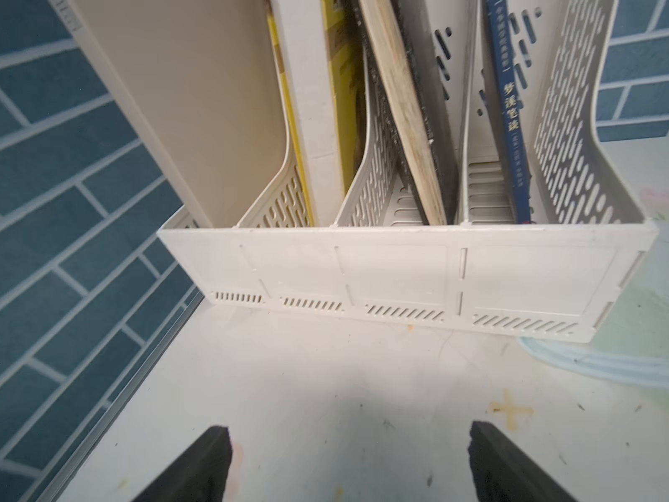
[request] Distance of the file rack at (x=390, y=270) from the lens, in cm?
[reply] 18.9 centimeters.
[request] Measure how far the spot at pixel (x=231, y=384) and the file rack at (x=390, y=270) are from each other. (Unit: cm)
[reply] 14.8 centimeters.
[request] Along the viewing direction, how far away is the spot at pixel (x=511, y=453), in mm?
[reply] 69 millimeters.
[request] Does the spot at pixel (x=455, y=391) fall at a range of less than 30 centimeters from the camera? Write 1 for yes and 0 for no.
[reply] 1
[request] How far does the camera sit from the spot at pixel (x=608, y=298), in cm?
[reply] 15.0 centimeters.
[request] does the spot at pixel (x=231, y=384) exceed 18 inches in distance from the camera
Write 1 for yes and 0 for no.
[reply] 0
